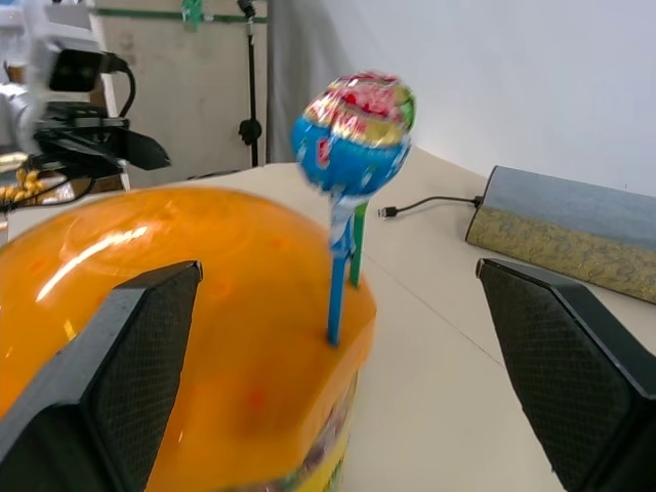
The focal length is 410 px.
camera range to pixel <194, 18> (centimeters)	89.6
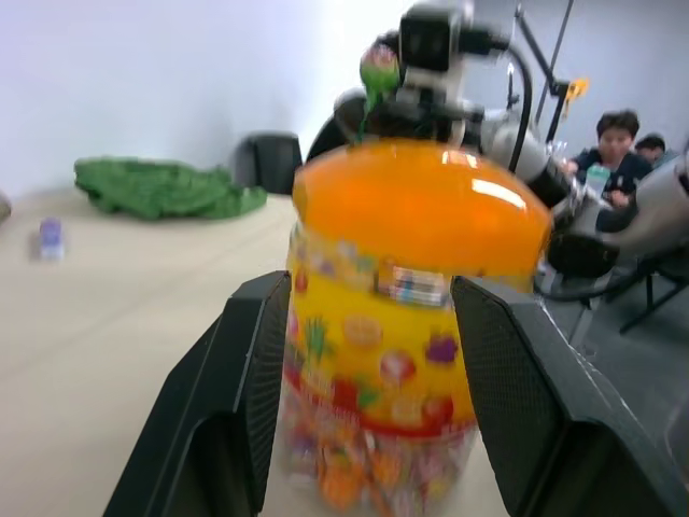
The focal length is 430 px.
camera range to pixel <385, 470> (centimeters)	22.4
